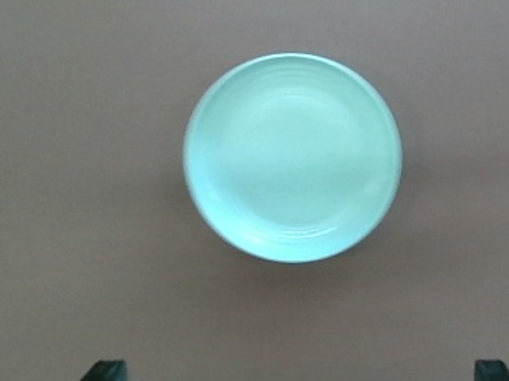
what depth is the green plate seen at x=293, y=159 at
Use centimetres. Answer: about 56.6 cm
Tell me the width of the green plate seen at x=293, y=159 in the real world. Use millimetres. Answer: about 203 mm
